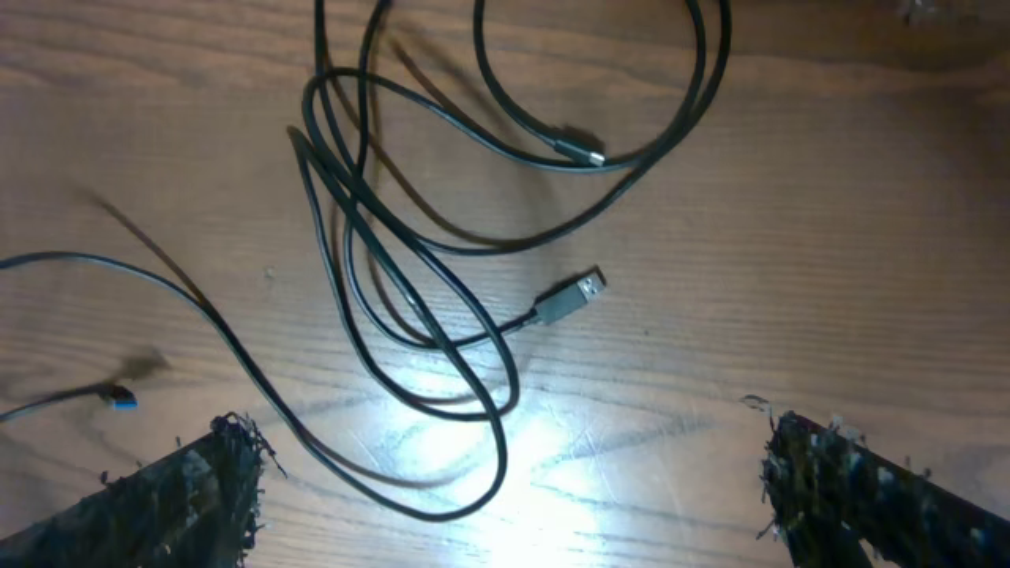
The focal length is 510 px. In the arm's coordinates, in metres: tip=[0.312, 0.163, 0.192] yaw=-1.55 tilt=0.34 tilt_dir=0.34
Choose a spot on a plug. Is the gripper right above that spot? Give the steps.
Plug: pixel (572, 295)
Spot straight below the gripper: (539, 308)
Error right in the picture ≈ 0.017 m
Error up in the picture ≈ 0.007 m
Picture right, in the arm's axes = (cos(yaw), sin(yaw)) = (cos(-1.55), sin(-1.55)) = (0.021, -1.000)
Picture up, in the arm's axes = (-sin(yaw), cos(yaw)) = (1.000, 0.021)
Move = error right × picture right + error up × picture up = 0.017 × (0.021, -1.000) + 0.007 × (1.000, 0.021) = (0.007, -0.017) m
New position = tip + move = (0.312, 0.163) + (0.007, -0.017) = (0.319, 0.146) m
Distance to move = √(0.007² + (-0.017)²) = 0.018 m
Lined up (within 0.02 m)? 0.018 < 0.02, so yes
